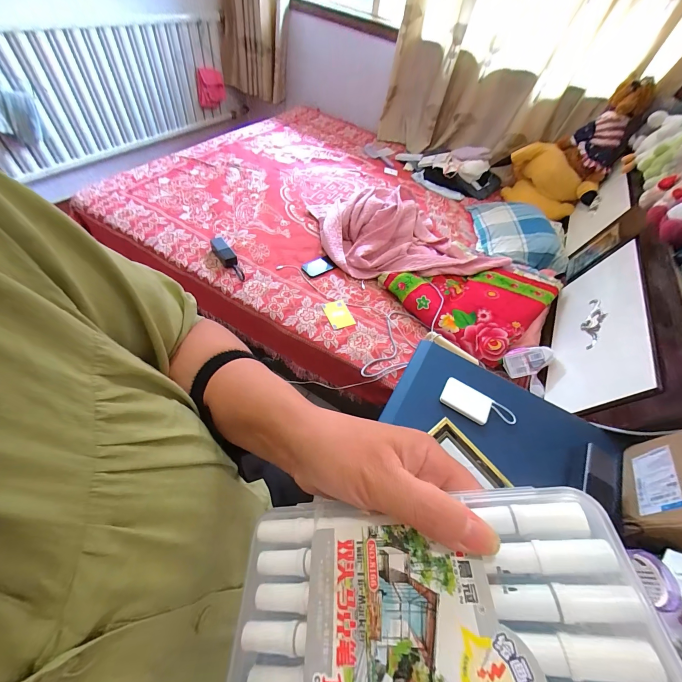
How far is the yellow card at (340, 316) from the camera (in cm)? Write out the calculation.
Edge pixels: (331, 301), (345, 327)
Real size ~ 11.4 cm
Apparent size = sqrt((345 - 331)**2 + (327 - 301)**2) = 30 px
Focal length ~ 300 px
Distance from the camera = focal length * real size / apparent size = 300 * 11.4 / 30 = 114.0 cm
